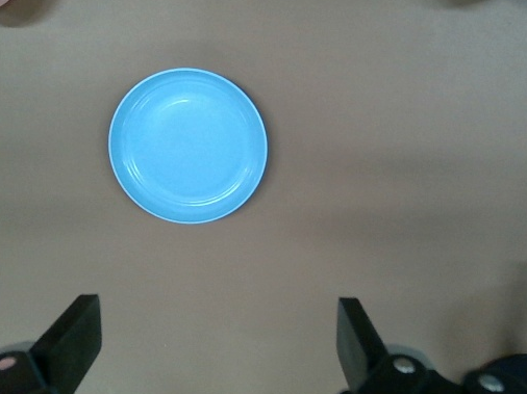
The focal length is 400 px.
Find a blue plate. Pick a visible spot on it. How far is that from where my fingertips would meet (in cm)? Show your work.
Where the fingertips would meet: at (223, 307), depth ≈ 16.4 cm
Blue plate: at (187, 140), depth ≈ 52.0 cm
Forward = object depth - fingertip depth = 52.0 - 16.4 = 35.6 cm
Right of the fingertips ≈ -6.8 cm
Down from the fingertips ≈ -8.5 cm
Total distance = √(forward² + right² + down²) = √(35.6² + (-6.8)² + (-8.5)²) = 37.2 cm
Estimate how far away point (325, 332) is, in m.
0.583
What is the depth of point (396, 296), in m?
0.570
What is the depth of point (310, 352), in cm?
59.1
